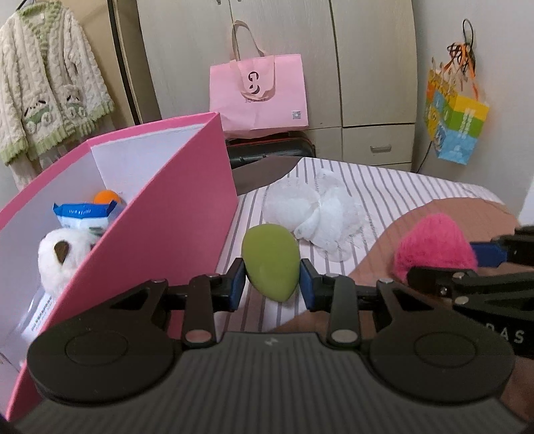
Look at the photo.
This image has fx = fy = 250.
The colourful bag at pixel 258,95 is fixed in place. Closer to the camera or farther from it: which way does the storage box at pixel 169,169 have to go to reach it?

farther

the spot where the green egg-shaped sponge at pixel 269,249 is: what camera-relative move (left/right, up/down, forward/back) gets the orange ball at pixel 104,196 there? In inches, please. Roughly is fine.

right by 9 inches / down by 2 inches / back by 5 inches

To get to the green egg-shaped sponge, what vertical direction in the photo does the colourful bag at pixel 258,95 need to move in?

down

